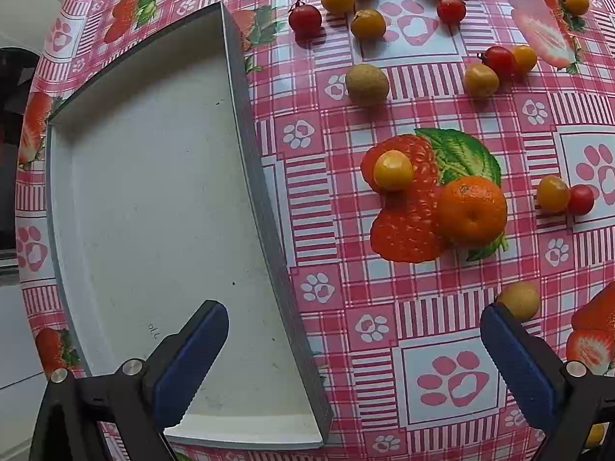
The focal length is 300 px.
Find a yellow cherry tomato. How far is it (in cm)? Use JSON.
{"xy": [393, 170], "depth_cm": 16.2}
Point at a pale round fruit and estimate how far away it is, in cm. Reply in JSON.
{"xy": [519, 298], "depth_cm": 15.0}
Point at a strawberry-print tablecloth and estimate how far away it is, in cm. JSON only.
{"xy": [447, 288], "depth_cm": 17.4}
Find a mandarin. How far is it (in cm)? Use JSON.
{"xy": [471, 211], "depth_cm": 14.3}
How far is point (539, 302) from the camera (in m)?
0.15
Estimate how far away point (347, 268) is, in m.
0.18
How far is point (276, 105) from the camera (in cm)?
18.5
